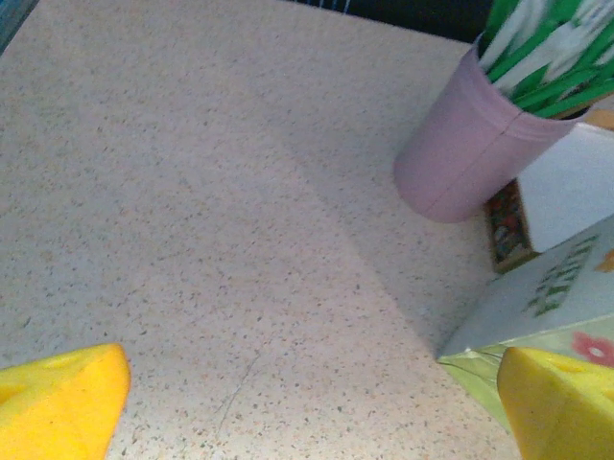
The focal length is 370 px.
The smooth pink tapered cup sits 26.7 cm from the gripper's fingertips.
